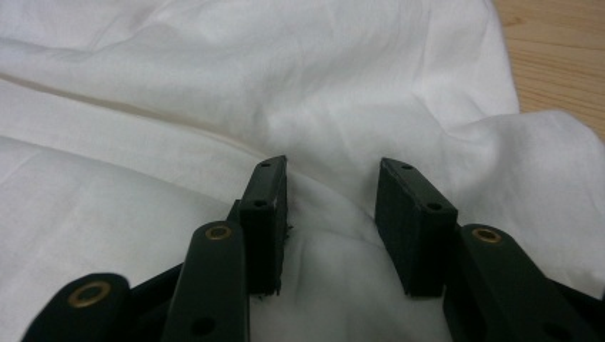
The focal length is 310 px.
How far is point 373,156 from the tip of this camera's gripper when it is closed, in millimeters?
21

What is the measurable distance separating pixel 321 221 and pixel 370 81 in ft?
0.233

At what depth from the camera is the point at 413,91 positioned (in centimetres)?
13.8

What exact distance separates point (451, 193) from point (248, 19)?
0.425 feet

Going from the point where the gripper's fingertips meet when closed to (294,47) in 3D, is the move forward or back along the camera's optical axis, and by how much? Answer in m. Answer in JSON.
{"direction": "forward", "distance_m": 0.029}

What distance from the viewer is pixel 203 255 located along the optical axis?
63mm

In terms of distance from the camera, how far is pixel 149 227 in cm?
10.3

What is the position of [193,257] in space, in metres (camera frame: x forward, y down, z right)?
(0.062, 0.017, -0.022)

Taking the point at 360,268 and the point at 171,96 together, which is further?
the point at 171,96

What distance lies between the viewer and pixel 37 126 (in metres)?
0.141

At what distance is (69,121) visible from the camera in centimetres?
14.1

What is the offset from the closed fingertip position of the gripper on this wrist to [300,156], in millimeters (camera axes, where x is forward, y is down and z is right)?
(7, -12, -9)

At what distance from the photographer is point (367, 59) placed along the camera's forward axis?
5.51 inches

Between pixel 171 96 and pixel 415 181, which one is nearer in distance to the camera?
pixel 415 181

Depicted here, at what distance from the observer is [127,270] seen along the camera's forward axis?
0.094 m

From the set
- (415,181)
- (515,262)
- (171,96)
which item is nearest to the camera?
(515,262)

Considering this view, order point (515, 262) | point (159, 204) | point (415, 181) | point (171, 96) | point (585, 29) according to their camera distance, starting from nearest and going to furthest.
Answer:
point (515, 262), point (415, 181), point (159, 204), point (171, 96), point (585, 29)

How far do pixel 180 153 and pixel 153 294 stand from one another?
7.1 centimetres

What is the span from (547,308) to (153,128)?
0.457 feet

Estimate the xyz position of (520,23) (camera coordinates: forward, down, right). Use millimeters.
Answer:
(170, -81, 120)

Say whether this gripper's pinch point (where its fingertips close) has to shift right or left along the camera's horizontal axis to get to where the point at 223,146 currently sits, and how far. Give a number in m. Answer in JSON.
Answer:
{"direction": "left", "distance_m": 0.041}

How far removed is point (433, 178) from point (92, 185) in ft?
0.407

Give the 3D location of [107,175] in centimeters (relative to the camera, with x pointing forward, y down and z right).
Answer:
(12.0, 0.2, -7.6)

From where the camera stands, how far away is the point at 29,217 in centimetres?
10.5

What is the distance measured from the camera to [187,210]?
0.109 metres

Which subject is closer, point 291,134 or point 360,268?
point 360,268

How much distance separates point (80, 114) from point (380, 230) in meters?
0.142
